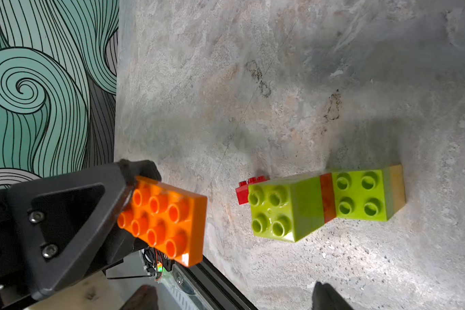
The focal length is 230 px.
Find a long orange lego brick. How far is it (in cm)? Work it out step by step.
Pixel: (165, 222)
Edge pixels: (156, 249), (176, 188)
Size in pixels = sqrt((176 - 156)^2 + (249 - 188)^2) = 64 px
Actual size: about 3.2 cm
Distance = focal length * actual size / size in pixels = 230 * 3.2 / 64 = 11.5 cm
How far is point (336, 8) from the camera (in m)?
0.209
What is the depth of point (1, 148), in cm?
54.5
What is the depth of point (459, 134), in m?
0.161
